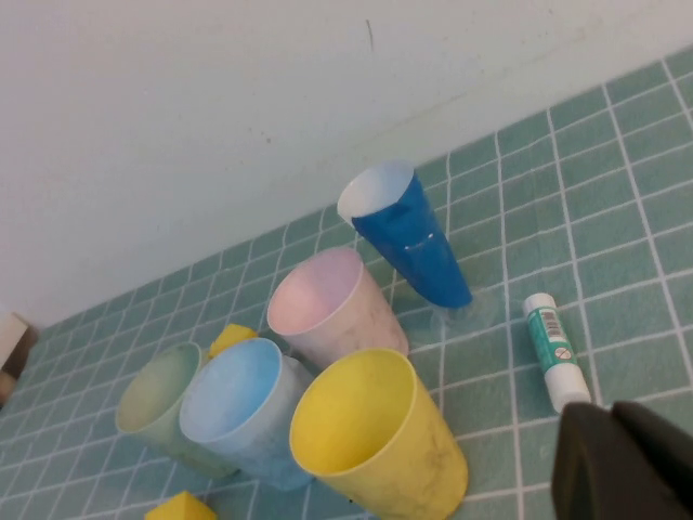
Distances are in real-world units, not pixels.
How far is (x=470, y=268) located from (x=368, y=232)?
0.14 metres

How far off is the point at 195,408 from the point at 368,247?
243 mm

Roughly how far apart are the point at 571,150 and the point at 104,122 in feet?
1.50

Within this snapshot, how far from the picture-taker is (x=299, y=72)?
0.62 meters

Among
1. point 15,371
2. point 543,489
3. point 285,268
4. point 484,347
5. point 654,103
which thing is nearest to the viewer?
point 543,489

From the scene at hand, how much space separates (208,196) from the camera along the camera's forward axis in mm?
736

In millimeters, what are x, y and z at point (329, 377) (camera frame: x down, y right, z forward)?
(64, -5, 390)

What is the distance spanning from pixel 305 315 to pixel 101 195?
0.36 meters

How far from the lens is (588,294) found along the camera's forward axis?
17.48 inches

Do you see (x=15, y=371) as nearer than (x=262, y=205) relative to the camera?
No

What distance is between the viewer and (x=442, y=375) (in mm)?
464

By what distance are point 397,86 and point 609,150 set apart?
20.1cm

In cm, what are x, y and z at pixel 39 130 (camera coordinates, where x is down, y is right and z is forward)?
(-14.6, -31.3, 69.0)

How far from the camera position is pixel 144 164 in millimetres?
711

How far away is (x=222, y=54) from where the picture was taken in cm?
61.3

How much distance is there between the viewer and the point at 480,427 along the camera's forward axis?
1.366ft

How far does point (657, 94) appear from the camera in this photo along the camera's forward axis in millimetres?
550

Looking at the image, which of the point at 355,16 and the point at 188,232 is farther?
the point at 188,232

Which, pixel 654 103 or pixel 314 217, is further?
pixel 314 217

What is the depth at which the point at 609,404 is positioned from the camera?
1.247 feet

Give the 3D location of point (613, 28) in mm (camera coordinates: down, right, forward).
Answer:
(-209, 238, 570)

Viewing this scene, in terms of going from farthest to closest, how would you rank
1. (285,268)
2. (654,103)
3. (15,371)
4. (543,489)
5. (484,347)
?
(15,371) > (285,268) > (654,103) > (484,347) > (543,489)

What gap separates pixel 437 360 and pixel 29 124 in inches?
19.51
